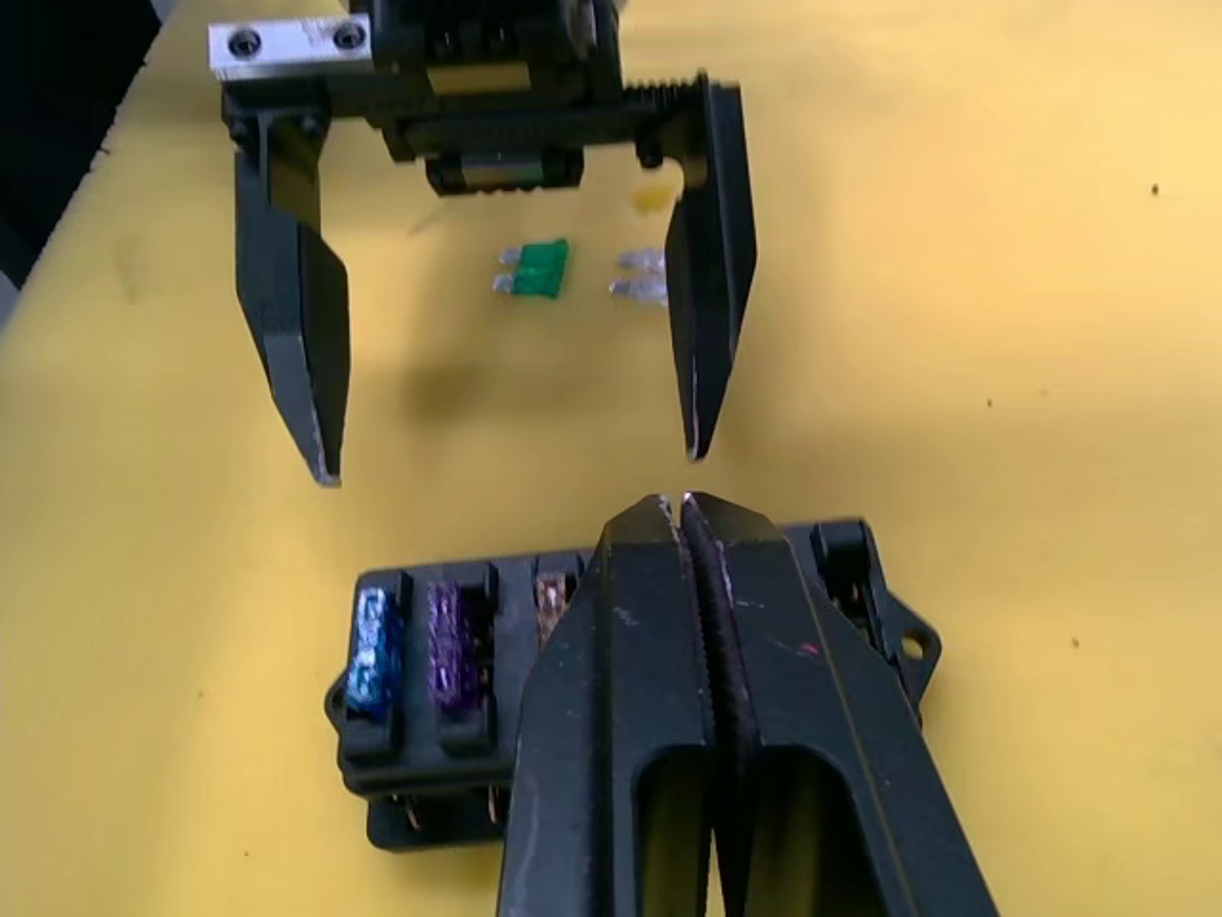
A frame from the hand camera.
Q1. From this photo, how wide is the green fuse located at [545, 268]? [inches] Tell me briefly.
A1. Something like 0.7 in.

